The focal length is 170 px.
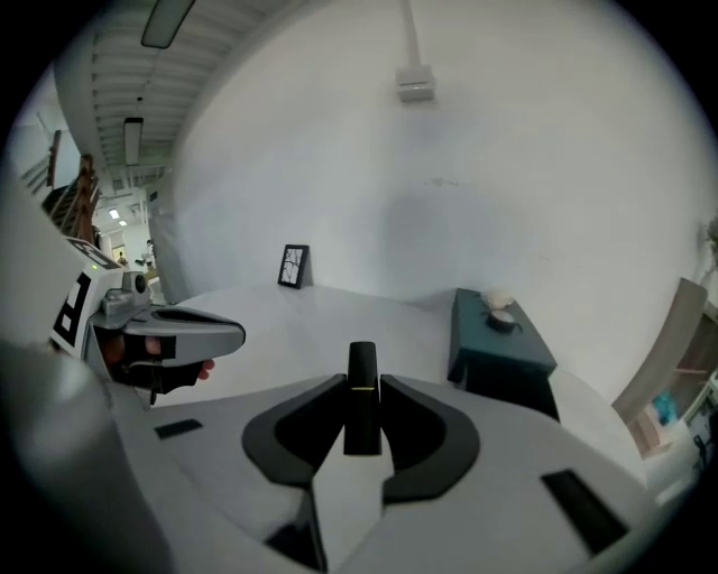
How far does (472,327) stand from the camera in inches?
9.16

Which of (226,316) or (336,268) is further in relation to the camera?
(336,268)

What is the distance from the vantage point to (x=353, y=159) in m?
0.389

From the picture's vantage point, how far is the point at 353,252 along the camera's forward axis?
48.6 cm

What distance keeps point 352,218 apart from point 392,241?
132 millimetres

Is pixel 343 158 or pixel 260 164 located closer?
pixel 343 158

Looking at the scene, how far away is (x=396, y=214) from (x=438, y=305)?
0.258 metres

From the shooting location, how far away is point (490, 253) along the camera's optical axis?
1.068ft

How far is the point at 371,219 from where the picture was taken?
42.7cm

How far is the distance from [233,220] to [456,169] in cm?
99.4

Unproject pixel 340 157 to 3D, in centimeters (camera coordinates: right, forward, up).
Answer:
(-5.7, 40.1, 38.3)

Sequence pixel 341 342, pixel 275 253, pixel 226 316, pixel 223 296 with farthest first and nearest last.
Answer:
pixel 275 253, pixel 223 296, pixel 226 316, pixel 341 342

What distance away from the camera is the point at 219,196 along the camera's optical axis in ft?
2.465

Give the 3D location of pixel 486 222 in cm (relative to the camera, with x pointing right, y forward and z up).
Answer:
(27.8, 30.9, 15.7)

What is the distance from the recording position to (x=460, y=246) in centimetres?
35.3

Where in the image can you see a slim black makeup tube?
[361,382]

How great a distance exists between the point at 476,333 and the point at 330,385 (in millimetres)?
226

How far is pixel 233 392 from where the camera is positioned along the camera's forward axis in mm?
190
